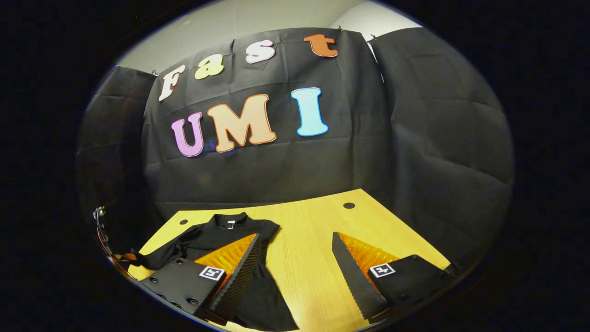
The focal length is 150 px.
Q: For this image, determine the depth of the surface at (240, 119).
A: 72.1 cm
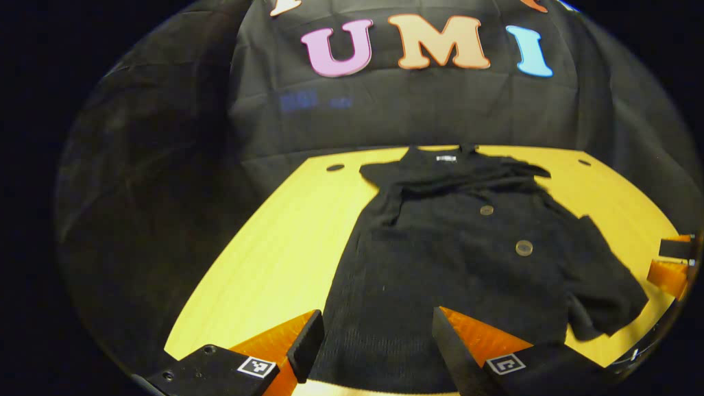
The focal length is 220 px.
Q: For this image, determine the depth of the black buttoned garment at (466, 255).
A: 21.7 cm
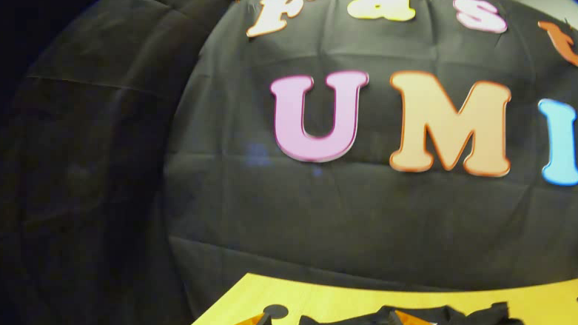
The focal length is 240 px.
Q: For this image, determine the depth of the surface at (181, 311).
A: 69.9 cm
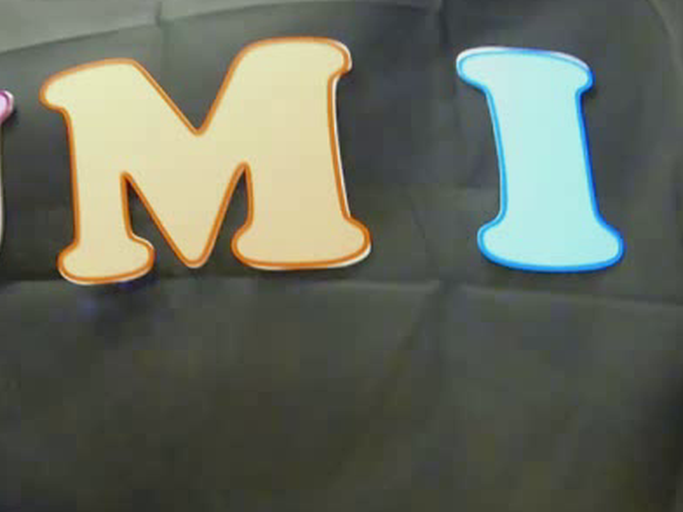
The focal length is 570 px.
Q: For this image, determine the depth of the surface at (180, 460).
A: 59.8 cm
